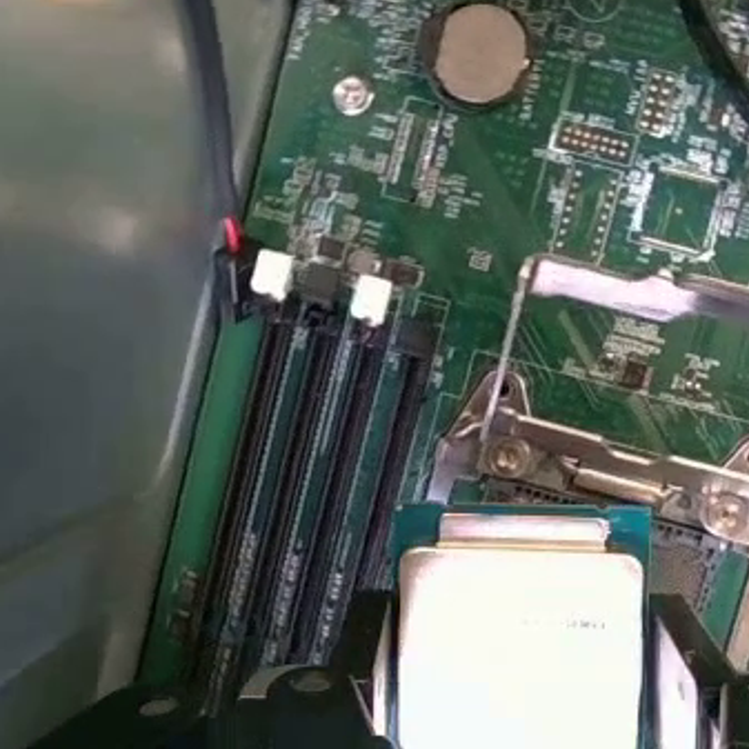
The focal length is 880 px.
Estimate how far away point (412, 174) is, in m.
0.187
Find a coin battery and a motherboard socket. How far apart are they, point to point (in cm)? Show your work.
Coin battery: pixel (476, 52), depth: about 17.9 cm
Motherboard socket: pixel (632, 478), depth: about 18.2 cm
Gap across the image: about 9.4 cm
Depth gap = 18.2 - 17.9 = 0.3 cm
Distance = sqrt(gap across the image^2 + depth gap^2) = sqrt(9.4^2 + 0.3^2) = 9.4 cm
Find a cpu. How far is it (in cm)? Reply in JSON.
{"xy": [521, 658], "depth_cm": 14.0}
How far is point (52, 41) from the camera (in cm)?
11.0
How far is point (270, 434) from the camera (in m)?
0.190
